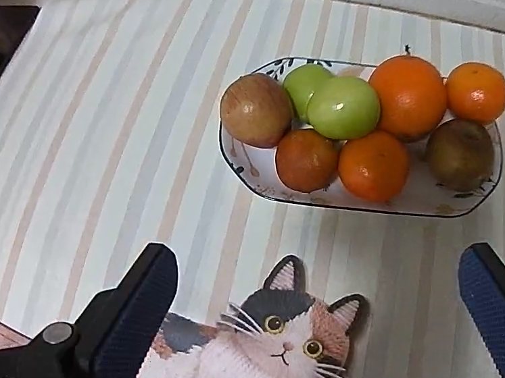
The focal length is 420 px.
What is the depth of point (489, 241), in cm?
36.6
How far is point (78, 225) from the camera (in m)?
0.350
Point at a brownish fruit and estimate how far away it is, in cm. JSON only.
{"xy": [461, 153], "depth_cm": 34.2}
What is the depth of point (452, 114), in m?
0.380
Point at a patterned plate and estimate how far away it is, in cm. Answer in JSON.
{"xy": [470, 200], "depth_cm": 36.1}
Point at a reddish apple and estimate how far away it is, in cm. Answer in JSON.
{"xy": [256, 109], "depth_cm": 34.0}
